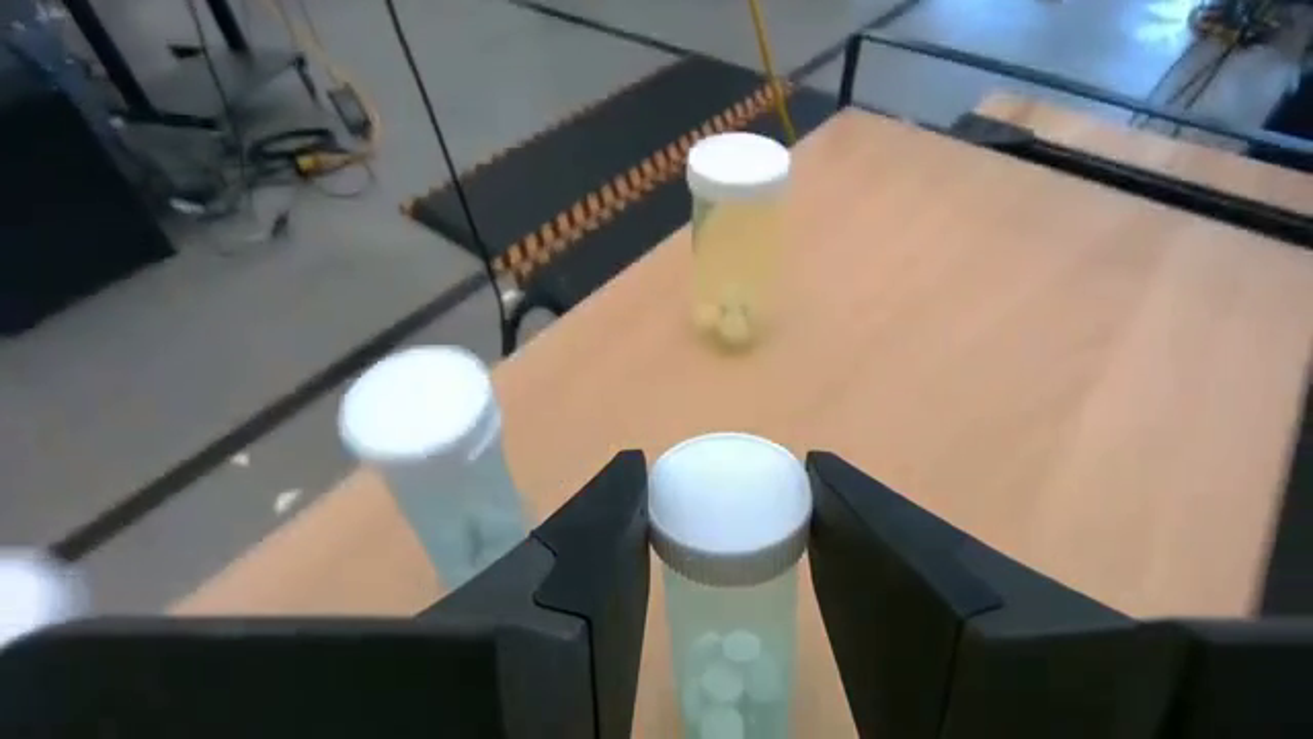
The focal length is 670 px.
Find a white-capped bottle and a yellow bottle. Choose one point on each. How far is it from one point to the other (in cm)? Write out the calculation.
White-capped bottle: pixel (421, 411), depth ≈ 11.7 cm
Yellow bottle: pixel (735, 161), depth ≈ 17.3 cm
Offset across the image ≈ 8.7 cm
Depth offset = 17.3 - 11.7 = 5.6 cm
Distance = √(offset across the image² + depth offset²) = √(8.7² + 5.6²) = 10.3 cm
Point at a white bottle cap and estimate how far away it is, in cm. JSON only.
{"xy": [727, 485], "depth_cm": 9.9}
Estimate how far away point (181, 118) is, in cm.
202.9
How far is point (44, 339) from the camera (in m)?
1.619
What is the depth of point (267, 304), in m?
1.678
